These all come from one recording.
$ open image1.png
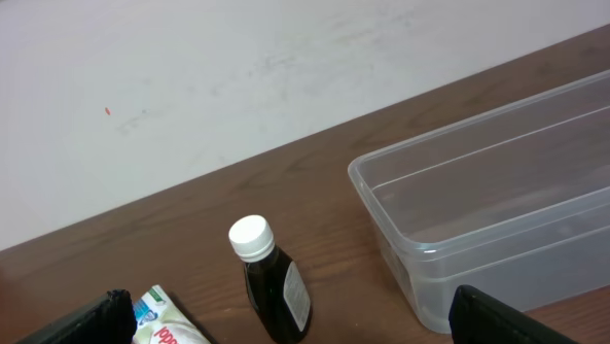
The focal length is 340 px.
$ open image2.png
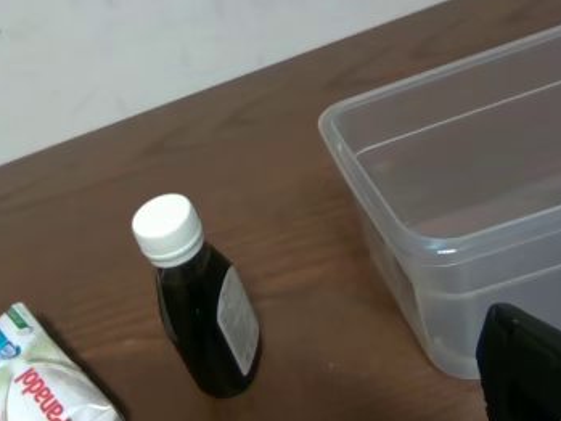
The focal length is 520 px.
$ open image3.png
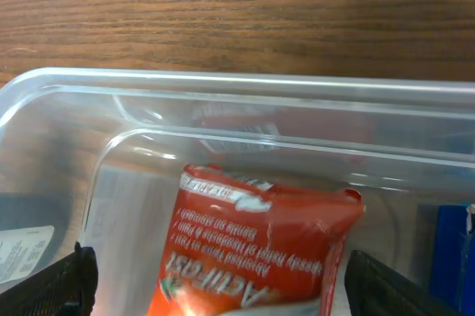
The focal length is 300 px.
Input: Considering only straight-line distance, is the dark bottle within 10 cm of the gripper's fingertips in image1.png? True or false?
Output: false
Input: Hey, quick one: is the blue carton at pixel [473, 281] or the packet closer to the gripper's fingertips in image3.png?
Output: the packet
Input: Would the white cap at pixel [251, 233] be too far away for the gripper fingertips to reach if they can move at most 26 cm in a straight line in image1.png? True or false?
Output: false
